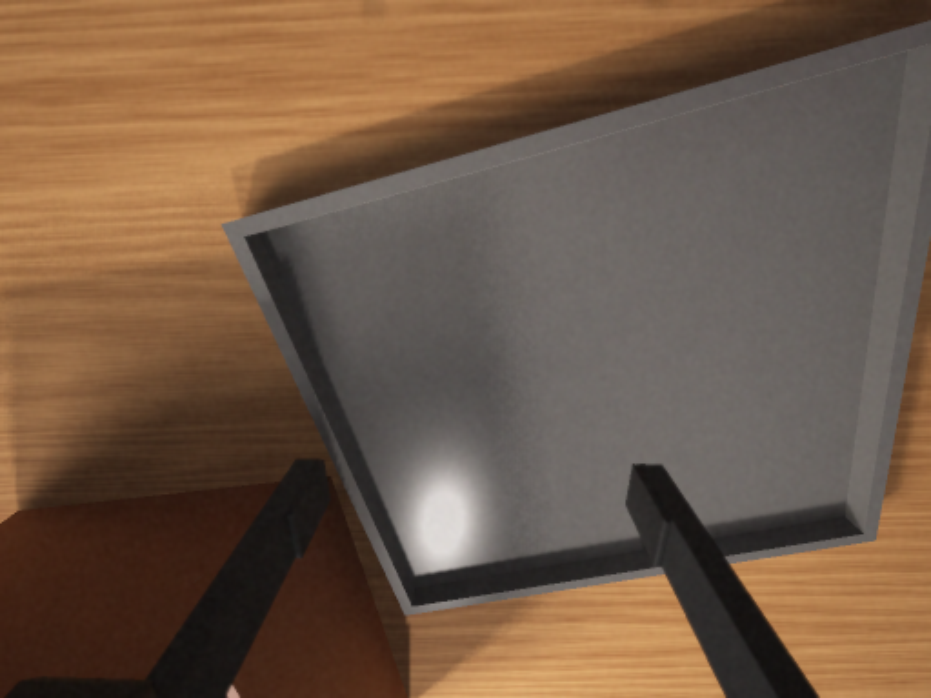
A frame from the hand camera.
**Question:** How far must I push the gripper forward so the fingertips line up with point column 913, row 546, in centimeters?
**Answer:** approximately 8.6 cm

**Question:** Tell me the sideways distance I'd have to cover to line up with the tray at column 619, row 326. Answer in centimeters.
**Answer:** right: 5.4 cm

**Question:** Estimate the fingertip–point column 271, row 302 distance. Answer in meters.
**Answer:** approximately 0.100 m

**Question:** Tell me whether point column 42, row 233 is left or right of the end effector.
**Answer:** left

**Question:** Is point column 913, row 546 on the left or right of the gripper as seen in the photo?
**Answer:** right

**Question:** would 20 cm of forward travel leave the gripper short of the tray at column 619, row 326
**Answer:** no

